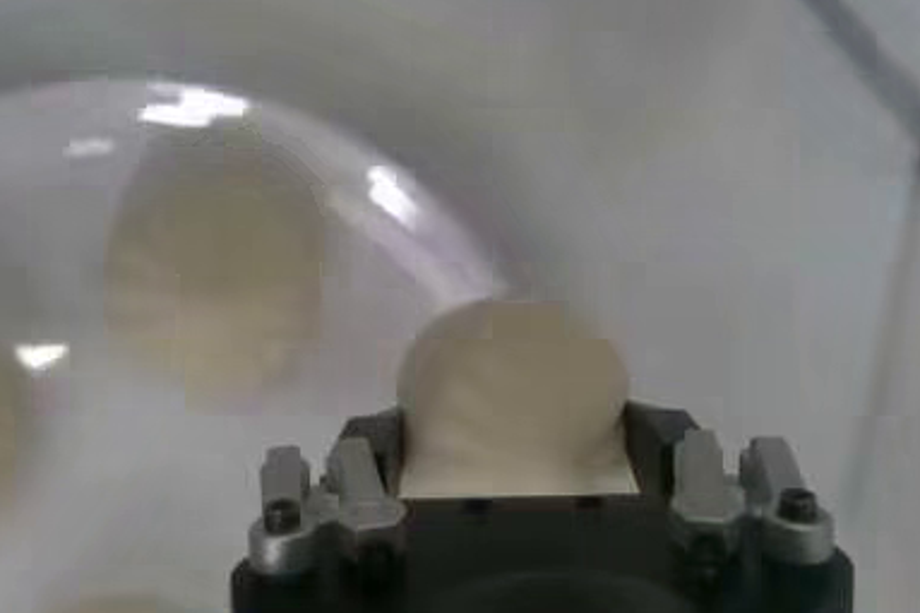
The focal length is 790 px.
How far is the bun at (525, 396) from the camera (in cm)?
23.2
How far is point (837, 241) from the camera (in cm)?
40.8
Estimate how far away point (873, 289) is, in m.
0.413
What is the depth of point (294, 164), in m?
0.310
